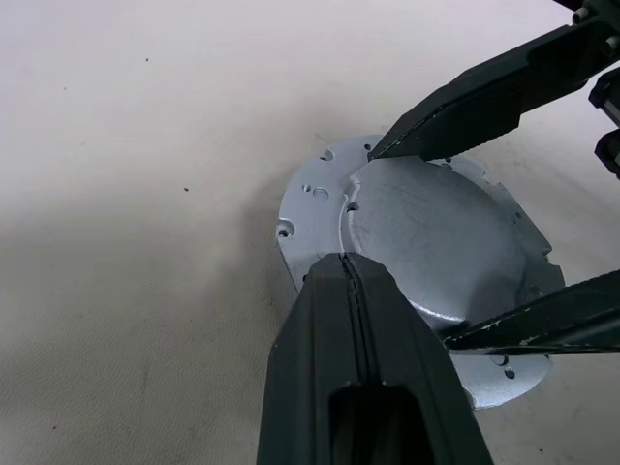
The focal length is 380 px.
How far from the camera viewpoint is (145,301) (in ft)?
0.378

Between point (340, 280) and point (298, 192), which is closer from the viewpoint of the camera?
point (340, 280)

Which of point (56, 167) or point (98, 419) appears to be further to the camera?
point (56, 167)

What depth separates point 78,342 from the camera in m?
0.105

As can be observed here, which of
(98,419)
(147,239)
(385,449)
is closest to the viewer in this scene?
(385,449)

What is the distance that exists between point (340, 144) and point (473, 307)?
6.8 cm

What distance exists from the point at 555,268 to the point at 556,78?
6.0 centimetres

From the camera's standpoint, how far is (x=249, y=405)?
10.6cm

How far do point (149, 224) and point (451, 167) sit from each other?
108 mm

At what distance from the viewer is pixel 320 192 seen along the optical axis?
0.387ft

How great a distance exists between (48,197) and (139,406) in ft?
0.249

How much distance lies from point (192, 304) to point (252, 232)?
0.112 ft

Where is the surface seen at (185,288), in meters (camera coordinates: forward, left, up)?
(0.121, 0.039, -0.017)

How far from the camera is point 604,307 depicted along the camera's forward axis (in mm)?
79

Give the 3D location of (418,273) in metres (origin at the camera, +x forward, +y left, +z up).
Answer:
(0.103, -0.029, -0.011)

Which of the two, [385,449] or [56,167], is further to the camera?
[56,167]

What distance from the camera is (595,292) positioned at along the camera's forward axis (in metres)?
0.082

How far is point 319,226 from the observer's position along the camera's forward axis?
0.361 feet

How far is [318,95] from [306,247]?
117 millimetres

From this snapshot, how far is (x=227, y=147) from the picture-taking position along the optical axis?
0.521ft

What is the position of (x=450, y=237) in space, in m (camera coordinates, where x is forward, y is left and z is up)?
(0.113, -0.042, -0.001)

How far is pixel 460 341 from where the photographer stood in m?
0.093

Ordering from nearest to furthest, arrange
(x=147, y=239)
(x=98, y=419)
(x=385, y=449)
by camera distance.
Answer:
(x=385, y=449) < (x=98, y=419) < (x=147, y=239)
